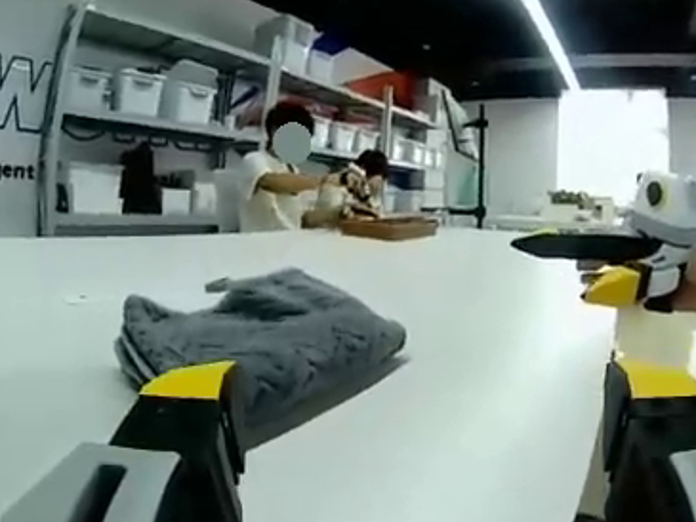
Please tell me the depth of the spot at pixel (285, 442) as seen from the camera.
25.7 centimeters.
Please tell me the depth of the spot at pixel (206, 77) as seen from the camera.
223.7 centimeters.
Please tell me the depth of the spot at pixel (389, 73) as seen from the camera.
433.9 centimeters.
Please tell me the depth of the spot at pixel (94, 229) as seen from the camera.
216.5 centimeters.
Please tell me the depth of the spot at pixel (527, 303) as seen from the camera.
61.4 centimeters.
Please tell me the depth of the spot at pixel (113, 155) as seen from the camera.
237.1 centimeters.
